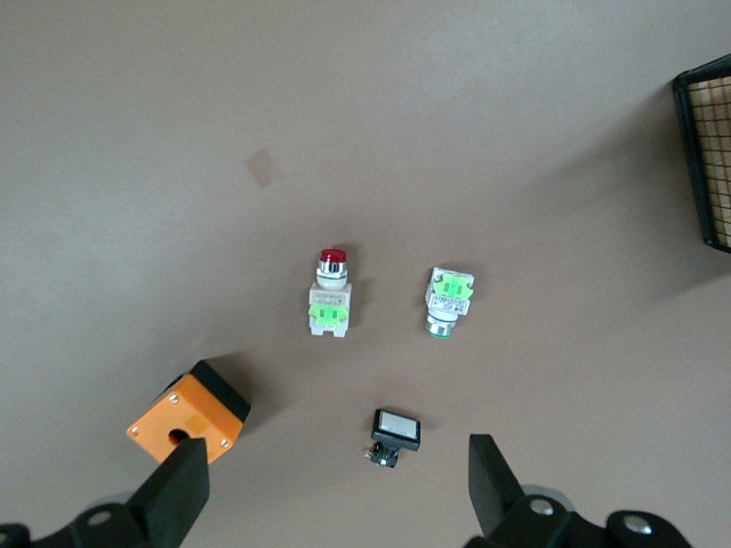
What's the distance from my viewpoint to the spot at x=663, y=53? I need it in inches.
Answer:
Roughly 14.4 in from the viewpoint.
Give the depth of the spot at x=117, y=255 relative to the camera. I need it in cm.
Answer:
It's roughly 43.1 cm from the lens.
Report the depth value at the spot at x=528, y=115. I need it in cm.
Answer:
About 38.2 cm.
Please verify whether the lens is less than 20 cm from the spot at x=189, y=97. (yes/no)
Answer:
No
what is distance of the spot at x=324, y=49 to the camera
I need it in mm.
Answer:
371 mm.
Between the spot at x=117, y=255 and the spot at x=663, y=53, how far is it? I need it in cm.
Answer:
52.2 cm
